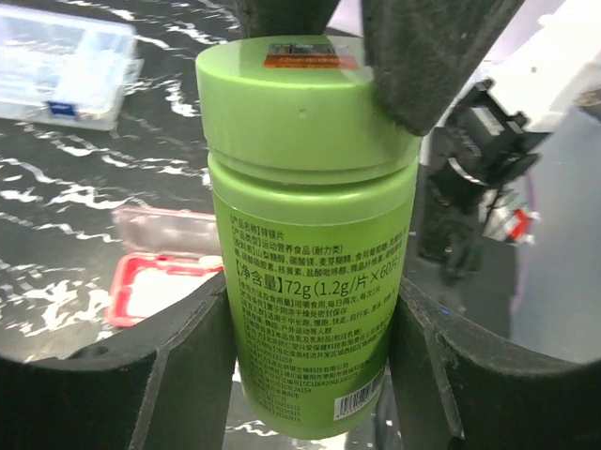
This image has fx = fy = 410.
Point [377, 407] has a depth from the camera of 0.36 m.
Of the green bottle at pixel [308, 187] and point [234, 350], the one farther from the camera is point [234, 350].
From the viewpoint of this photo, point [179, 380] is 0.08 m away.
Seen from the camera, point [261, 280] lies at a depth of 0.09 m.
